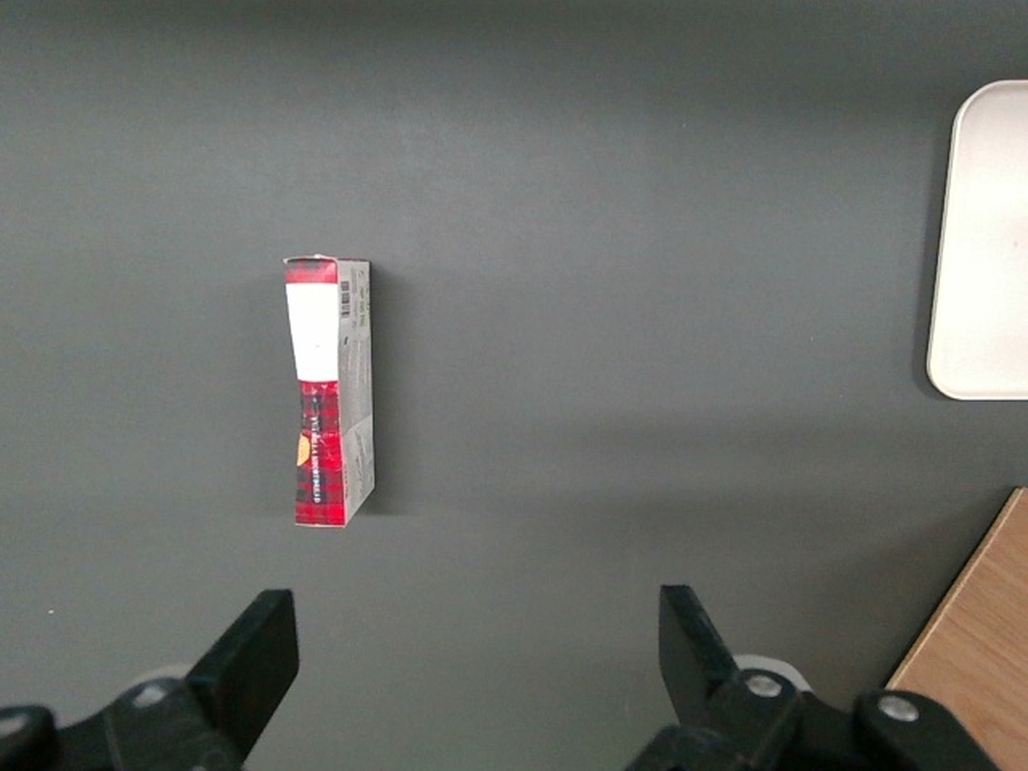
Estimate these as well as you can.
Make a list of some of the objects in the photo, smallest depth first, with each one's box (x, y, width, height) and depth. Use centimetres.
red and white box: [284, 255, 90, 272]; 44.4 cm
brown wooden board: [888, 488, 140, 283]; 54.2 cm
white tray: [928, 80, 100, 320]; 54.4 cm

